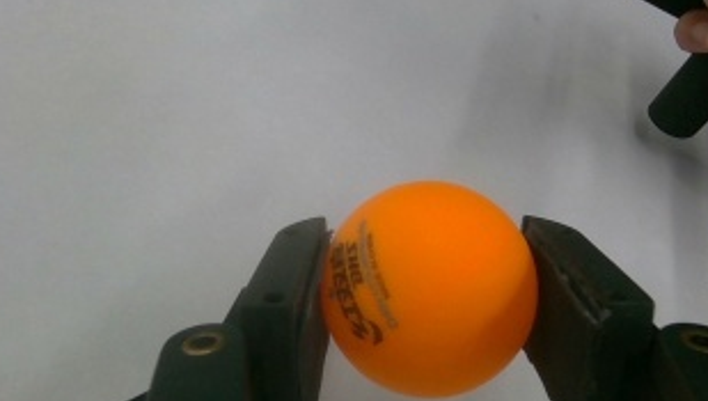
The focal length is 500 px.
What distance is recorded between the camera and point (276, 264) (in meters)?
0.079

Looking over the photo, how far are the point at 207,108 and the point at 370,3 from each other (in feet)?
0.349

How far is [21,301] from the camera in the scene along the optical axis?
0.131 metres

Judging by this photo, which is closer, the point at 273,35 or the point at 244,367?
the point at 244,367

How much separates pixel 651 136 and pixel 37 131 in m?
0.264

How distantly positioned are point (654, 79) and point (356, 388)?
25.1 centimetres

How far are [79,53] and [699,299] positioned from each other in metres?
0.255

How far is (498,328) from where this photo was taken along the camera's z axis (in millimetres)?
71

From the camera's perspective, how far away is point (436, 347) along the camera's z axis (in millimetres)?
68

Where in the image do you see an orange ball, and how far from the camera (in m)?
(429, 287), 0.068 m

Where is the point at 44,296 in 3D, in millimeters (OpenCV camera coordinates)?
(-81, 25, 132)

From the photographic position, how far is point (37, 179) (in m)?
0.151

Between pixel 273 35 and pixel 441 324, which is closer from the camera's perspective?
pixel 441 324

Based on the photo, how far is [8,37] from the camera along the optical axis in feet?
0.585

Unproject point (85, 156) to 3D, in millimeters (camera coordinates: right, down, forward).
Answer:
(-83, -13, 159)

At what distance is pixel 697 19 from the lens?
0.627 ft

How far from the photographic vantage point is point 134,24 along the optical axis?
0.647 ft

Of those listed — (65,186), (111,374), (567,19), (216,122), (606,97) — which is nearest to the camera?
(111,374)
